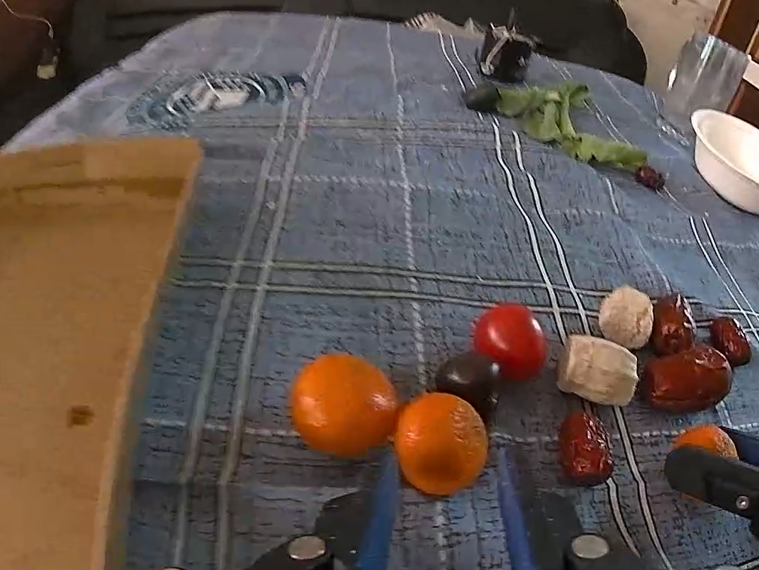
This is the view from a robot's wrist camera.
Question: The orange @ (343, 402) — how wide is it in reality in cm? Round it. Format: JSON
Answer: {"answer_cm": 3}

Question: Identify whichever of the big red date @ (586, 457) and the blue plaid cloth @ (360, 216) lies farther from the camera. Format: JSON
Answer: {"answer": "blue plaid cloth"}

